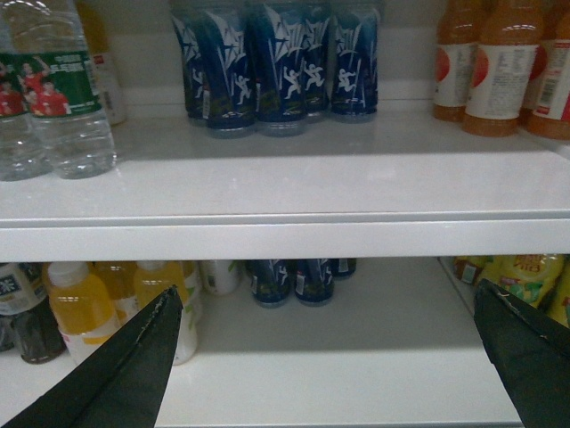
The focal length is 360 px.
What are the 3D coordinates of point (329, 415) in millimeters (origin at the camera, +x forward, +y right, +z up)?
(453, 49, -246)

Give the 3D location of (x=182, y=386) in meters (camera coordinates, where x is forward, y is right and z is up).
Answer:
(0.489, -0.151, -0.226)

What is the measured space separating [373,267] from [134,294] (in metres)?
0.43

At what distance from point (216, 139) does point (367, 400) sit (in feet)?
1.31

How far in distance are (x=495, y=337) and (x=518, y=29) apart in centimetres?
43.6

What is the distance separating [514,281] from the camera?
19.56 inches

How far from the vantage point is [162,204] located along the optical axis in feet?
1.02

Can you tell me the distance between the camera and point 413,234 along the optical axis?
292 millimetres

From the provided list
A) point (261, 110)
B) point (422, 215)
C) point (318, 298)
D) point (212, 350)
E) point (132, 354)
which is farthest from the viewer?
point (318, 298)

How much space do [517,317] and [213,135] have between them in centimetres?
44.5

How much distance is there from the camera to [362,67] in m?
0.48

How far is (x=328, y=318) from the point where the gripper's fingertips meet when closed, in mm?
513

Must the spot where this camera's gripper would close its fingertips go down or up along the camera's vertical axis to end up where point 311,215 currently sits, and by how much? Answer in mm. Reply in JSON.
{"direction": "up", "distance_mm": 29}

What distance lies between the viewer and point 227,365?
51.8cm

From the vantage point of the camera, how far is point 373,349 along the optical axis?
538 millimetres

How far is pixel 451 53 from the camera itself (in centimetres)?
46.5

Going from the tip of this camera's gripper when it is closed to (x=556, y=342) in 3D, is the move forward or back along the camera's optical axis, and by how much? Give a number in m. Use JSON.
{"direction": "back", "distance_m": 0.027}

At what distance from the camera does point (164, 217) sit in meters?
0.29

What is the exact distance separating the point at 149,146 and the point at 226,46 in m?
0.16

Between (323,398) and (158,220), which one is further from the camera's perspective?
(323,398)

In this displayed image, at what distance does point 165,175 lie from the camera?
36.8cm

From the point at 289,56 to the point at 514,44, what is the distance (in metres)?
0.25

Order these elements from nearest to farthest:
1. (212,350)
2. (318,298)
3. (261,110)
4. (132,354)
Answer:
(132,354)
(261,110)
(212,350)
(318,298)

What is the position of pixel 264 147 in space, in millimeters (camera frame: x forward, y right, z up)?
(438, -34, 93)

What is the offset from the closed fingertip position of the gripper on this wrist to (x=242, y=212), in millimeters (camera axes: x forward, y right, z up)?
(196, -49, 31)

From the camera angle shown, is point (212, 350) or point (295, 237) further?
point (212, 350)
